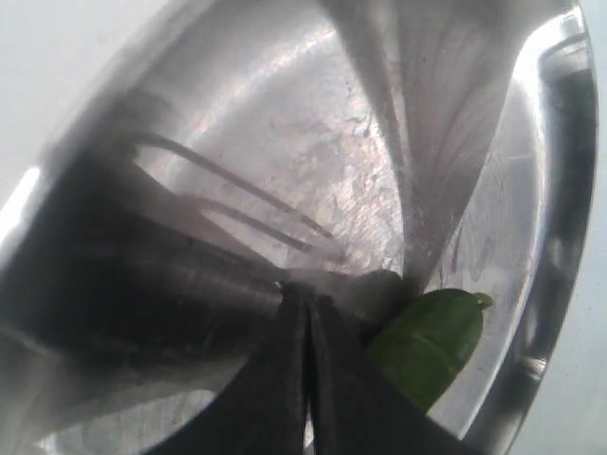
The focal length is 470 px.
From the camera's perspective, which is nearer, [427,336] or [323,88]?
[323,88]

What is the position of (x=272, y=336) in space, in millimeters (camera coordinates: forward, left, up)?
(94, 6, -26)

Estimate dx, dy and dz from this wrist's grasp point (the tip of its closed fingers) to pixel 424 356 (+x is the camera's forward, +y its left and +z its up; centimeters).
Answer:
(0.9, -3.2, -0.9)

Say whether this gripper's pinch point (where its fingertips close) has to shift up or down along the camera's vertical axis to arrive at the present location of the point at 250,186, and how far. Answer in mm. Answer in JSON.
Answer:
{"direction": "up", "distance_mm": 36}

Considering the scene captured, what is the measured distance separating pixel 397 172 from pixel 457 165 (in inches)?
1.23

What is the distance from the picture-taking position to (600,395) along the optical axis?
419 mm

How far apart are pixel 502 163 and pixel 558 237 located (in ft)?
0.236

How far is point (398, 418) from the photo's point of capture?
0.221ft

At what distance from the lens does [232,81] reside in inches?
3.60

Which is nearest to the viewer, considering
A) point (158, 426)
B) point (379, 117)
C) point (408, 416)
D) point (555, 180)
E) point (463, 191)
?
point (408, 416)

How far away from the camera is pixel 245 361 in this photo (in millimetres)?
111

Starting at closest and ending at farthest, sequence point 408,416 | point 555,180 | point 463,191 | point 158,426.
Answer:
point 408,416, point 158,426, point 463,191, point 555,180

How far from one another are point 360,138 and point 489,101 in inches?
2.48

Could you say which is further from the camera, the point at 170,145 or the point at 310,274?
the point at 310,274

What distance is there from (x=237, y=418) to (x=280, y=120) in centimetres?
5.9

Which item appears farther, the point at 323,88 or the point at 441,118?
the point at 441,118

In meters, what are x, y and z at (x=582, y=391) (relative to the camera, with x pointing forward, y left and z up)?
(0.366, -0.218, -0.144)

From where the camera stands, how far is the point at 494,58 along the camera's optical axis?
5.93 inches

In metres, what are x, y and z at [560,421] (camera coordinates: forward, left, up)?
(0.341, -0.187, -0.156)

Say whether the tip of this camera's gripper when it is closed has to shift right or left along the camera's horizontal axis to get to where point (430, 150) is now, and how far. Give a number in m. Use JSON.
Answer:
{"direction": "right", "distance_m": 0.037}

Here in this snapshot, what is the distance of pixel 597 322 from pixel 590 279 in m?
0.066

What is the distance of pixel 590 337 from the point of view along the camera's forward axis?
333 millimetres

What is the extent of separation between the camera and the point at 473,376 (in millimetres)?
205

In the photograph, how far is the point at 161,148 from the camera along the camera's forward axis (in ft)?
0.284

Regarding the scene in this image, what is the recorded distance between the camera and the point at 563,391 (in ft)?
1.061

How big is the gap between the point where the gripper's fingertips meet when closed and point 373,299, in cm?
2.8

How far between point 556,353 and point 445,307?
19.2cm
